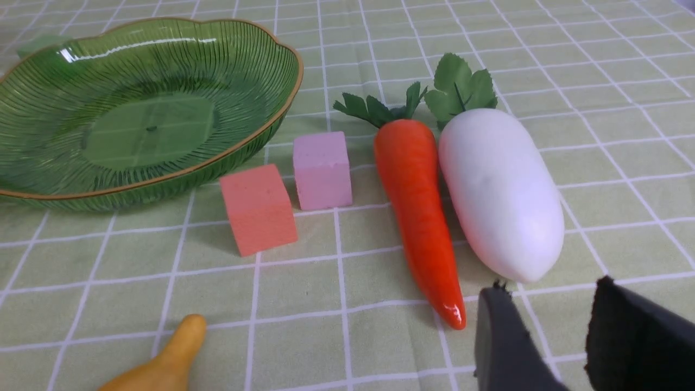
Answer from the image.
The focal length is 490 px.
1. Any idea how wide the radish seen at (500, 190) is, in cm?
~6.0 centimeters
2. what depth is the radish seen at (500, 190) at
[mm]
~275 millimeters
